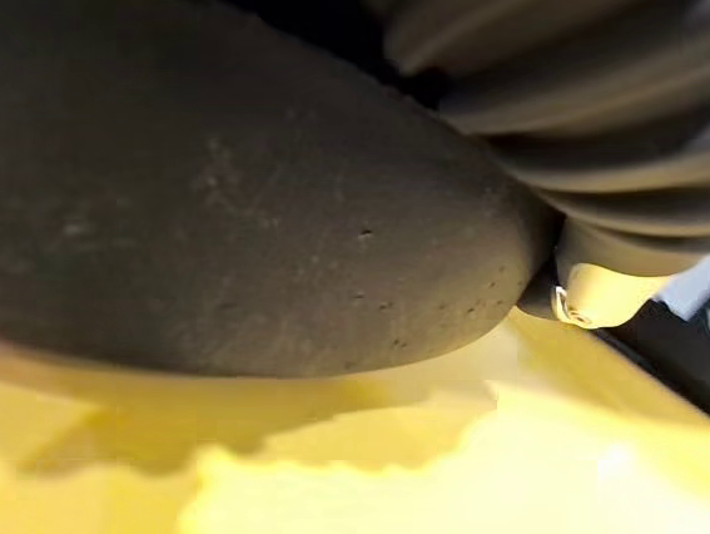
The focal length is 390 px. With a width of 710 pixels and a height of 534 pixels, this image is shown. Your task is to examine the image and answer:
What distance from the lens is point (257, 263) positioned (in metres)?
0.066

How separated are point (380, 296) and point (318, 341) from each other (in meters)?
0.016

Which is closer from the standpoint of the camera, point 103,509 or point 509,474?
point 103,509

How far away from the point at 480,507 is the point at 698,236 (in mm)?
88

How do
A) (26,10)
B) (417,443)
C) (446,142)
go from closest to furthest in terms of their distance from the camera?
(26,10) < (446,142) < (417,443)

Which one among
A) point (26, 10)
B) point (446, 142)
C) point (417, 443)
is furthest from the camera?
point (417, 443)

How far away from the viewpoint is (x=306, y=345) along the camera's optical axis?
8.2 cm

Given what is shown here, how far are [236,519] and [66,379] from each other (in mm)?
49

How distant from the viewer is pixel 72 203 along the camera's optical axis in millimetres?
52

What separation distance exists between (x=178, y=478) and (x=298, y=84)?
77mm

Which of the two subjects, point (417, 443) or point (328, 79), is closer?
point (328, 79)

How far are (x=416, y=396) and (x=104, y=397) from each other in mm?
85

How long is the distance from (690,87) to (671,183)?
0.014 metres

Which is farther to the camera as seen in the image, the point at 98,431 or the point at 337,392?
the point at 337,392

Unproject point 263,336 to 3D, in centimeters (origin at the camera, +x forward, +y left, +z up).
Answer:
(7.6, 1.8, -1.4)

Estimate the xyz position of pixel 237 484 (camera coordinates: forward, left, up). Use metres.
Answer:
(0.082, 0.026, -0.047)

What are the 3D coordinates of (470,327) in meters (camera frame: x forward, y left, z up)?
(0.101, -0.030, -0.016)

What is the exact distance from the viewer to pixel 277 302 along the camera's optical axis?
0.237 feet

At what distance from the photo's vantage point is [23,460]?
0.070 meters

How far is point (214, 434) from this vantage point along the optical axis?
8.9 cm

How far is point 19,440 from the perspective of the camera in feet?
0.238

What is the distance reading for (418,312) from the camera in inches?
3.46

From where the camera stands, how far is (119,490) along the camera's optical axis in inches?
2.85
